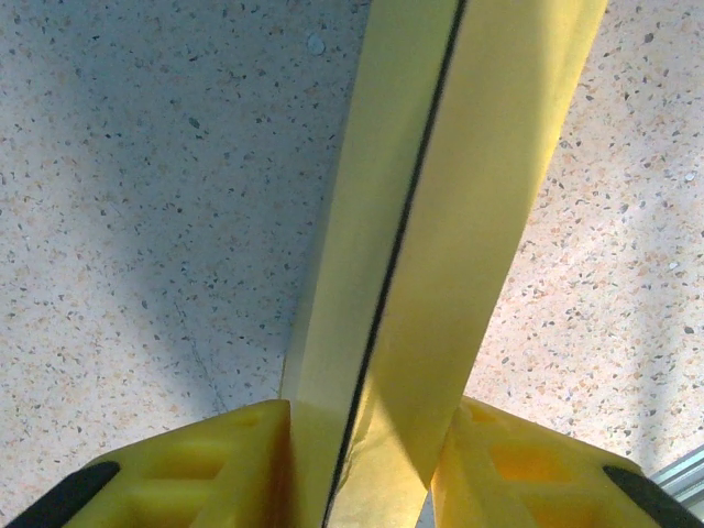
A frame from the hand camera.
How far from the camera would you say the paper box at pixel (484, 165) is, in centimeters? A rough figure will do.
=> 6 cm.
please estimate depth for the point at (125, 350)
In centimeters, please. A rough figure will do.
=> 23 cm.
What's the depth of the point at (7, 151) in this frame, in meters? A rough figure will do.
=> 0.20 m.
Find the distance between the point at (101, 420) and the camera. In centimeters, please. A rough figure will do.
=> 24 cm.
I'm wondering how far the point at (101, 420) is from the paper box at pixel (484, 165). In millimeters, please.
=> 263 mm.
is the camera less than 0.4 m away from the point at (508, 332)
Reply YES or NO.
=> YES.
